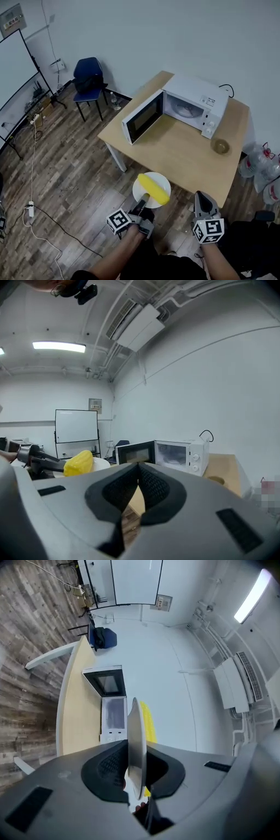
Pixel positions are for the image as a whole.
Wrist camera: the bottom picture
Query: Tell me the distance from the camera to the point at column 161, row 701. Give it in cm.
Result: roughly 130 cm
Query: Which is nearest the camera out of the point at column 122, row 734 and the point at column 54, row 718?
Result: the point at column 122, row 734
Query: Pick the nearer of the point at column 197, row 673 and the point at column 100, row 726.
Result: the point at column 100, row 726
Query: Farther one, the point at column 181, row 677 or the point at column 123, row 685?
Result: the point at column 181, row 677
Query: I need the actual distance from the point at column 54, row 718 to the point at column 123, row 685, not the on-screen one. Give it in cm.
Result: roughly 101 cm
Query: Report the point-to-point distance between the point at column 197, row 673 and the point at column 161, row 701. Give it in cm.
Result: roughly 110 cm
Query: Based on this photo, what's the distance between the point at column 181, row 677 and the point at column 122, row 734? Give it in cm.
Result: roughly 144 cm
